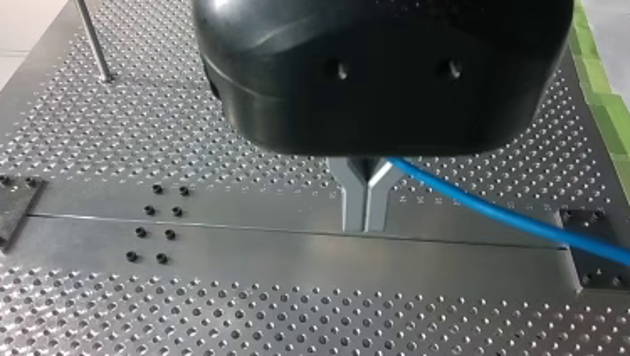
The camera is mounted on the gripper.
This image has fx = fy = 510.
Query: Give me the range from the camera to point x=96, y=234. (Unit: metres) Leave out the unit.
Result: 0.539
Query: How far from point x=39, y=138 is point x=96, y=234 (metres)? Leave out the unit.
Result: 0.180
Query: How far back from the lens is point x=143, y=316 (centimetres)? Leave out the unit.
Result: 47.9
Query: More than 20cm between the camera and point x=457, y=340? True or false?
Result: True.
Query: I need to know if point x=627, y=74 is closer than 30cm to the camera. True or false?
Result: False.
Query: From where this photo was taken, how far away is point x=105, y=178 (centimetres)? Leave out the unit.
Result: 59.2
